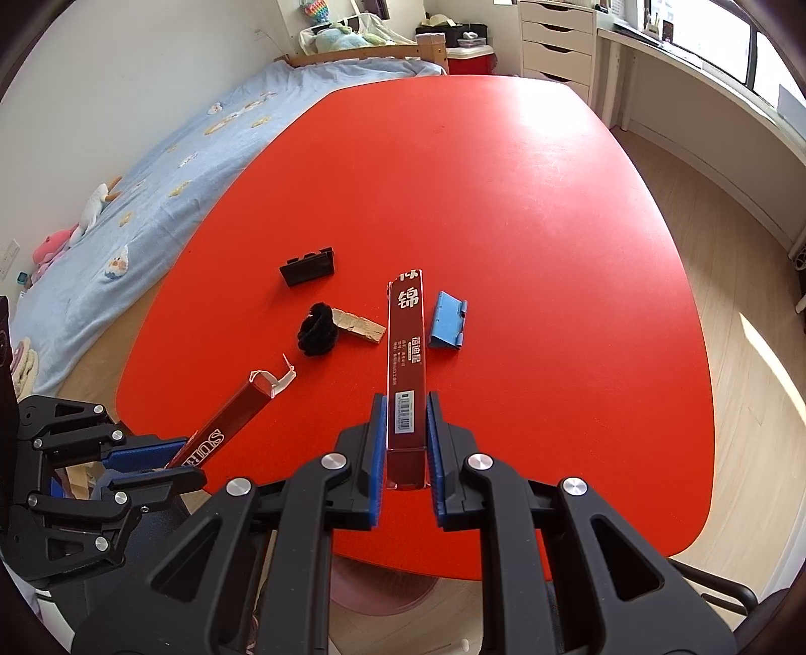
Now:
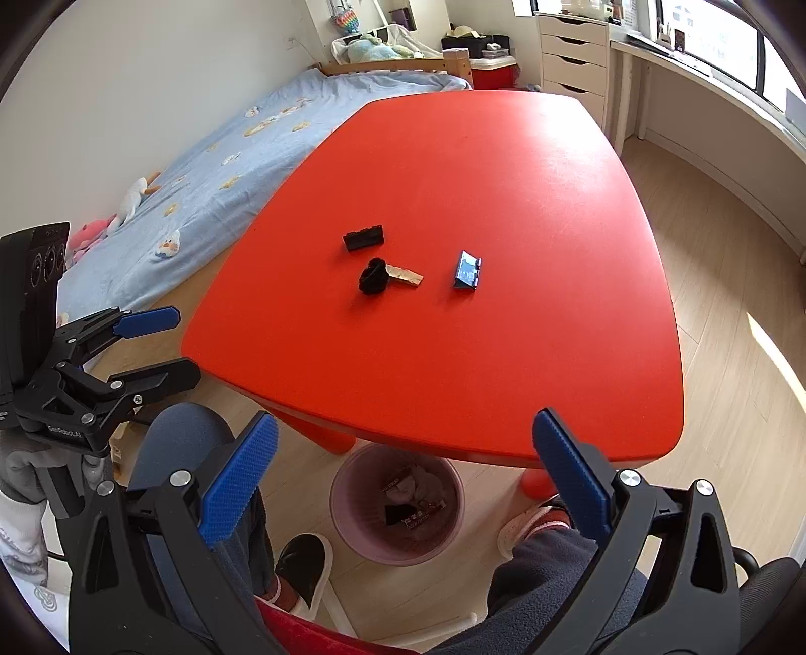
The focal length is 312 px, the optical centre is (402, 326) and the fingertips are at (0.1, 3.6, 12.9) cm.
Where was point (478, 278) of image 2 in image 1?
[464, 331]
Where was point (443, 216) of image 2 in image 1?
[414, 234]
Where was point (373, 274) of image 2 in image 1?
[315, 330]
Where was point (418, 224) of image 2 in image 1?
[380, 246]
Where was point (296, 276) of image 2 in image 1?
[228, 320]
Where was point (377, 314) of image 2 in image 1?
[322, 387]
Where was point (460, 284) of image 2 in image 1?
[438, 343]
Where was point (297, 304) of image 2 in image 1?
[228, 362]
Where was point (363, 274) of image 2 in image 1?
[303, 328]
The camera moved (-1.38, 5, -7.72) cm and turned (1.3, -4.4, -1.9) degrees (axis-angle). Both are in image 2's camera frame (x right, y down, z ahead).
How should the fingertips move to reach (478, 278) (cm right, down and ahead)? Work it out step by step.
In image 1: (464, 331)
Lens distortion: small
With the camera's turn undone = (464, 331) rotated by (-1.3, 4.4, 1.9) degrees = (489, 341)
Shift in y = 341 - 278 = 63 px
Pixels from centre = 341 - 326 = 15 px
Depth = (focal length · move down - pixels from centre · move ahead) / shift = (312 · 5 - 15 · (-7.72)) / 63 = (1560 - (-115.8)) / 63 = 1675.8 / 63 = 26.6 cm
Right of the camera ≈ 6.8 cm
Down from the camera ≈ -4.3 cm
From the fingertips = (right, down, depth) - fingertips = (6.8, -4.3, 26.6) - (0.1, 3.6, 12.9) = (6.7, -7.9, 13.7) cm
Between the fingers? no
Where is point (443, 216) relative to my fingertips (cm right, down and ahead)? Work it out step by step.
In image 1: (414, 234)
Lens distortion: too large to triangulate
Depth by eye ≈ 31.8 cm
Right of the camera ≈ 4.4 cm
Down from the camera ≈ -11.8 cm
From the fingertips = (right, down, depth) - fingertips = (4.4, -11.8, 31.8) - (0.1, 3.6, 12.9) = (4.3, -15.4, 18.9) cm
Between the fingers? no
